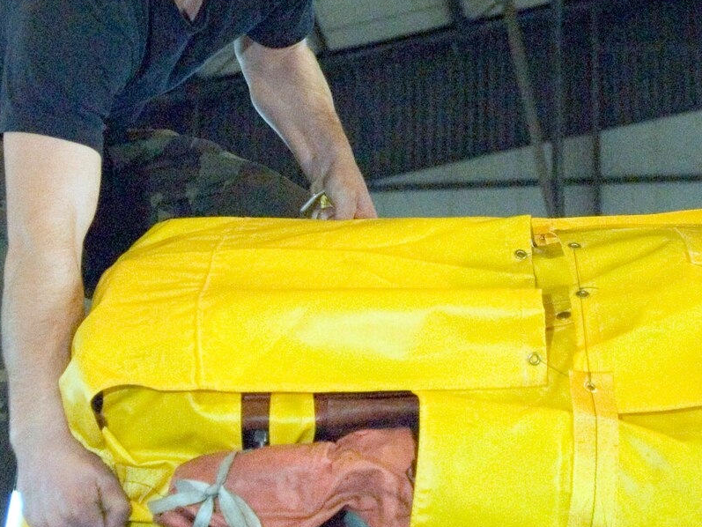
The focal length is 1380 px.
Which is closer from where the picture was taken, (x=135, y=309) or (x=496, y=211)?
(x=135, y=309)

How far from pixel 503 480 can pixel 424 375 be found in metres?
0.18

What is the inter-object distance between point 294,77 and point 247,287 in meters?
1.28

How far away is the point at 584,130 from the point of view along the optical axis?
1407cm

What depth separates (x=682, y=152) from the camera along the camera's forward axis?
13.8 m

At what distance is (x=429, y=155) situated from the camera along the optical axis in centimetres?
1434

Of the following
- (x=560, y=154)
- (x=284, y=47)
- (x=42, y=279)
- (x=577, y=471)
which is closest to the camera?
(x=577, y=471)

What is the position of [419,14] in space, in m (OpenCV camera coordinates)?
(0.69, -2.50, 13.80)

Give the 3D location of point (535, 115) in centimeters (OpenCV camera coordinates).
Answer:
(174, -139, 1289)

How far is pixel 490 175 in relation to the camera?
14195mm

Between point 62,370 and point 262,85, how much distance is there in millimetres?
1309

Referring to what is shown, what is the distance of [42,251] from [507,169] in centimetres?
1233

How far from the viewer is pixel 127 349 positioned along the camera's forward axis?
5.96 ft

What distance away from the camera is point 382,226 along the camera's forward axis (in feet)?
6.72

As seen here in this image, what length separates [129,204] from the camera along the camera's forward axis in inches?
110

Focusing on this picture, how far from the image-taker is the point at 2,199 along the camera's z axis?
2423 millimetres

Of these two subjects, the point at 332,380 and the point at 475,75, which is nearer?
the point at 332,380

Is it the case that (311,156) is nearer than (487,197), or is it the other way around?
(311,156)

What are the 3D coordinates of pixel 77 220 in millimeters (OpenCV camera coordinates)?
(-402, -65, 2134)

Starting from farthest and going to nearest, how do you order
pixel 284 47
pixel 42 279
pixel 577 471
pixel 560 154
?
pixel 560 154, pixel 284 47, pixel 42 279, pixel 577 471

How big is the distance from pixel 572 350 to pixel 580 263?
0.18 m

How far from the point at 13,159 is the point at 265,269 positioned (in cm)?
47

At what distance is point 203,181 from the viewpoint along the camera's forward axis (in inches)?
111
